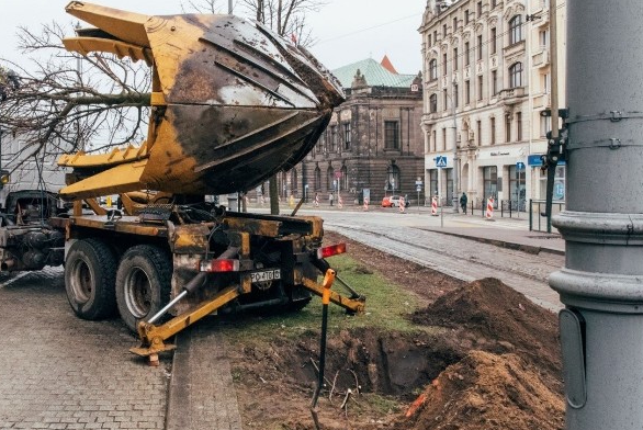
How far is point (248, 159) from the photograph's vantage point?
7.89 meters

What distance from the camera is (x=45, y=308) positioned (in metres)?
10.1

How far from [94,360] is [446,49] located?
62.5 metres

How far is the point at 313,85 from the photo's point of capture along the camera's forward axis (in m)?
7.91

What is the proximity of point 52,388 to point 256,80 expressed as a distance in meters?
3.65

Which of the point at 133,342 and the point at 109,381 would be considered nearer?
the point at 109,381

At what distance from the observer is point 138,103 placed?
11564mm

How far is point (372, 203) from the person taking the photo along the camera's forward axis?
74404 mm

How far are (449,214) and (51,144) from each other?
128 feet

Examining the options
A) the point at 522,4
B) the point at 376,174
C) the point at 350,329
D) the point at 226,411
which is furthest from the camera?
the point at 376,174

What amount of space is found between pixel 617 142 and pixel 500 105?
54079 mm

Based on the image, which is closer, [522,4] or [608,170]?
[608,170]

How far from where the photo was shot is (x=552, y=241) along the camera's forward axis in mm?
23417

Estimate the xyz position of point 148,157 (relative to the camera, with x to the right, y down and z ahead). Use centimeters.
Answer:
(-188, -63, 768)

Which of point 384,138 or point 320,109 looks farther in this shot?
point 384,138

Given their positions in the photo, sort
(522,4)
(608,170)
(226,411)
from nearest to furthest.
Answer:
(608,170), (226,411), (522,4)

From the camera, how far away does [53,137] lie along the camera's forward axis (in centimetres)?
1238

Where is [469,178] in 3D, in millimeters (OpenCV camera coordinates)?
(12230, -3045, 60318)

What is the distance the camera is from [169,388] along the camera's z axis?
585cm

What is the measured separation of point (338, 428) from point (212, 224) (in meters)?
3.23

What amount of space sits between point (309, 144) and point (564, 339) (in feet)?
20.3

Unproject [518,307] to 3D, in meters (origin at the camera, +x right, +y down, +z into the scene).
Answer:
(2.34, 1.11, 8.64)

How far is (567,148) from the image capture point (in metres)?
2.49
